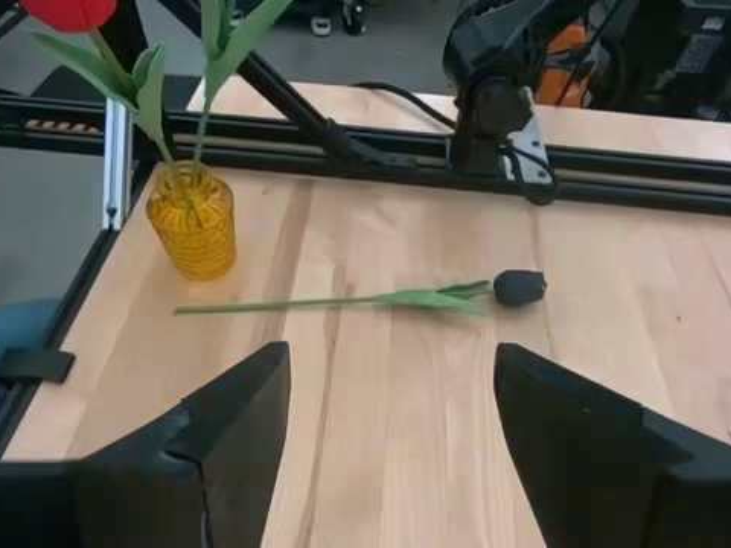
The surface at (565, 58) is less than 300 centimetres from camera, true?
Yep
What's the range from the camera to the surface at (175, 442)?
6.1 centimetres
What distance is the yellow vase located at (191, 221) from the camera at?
40.8 centimetres
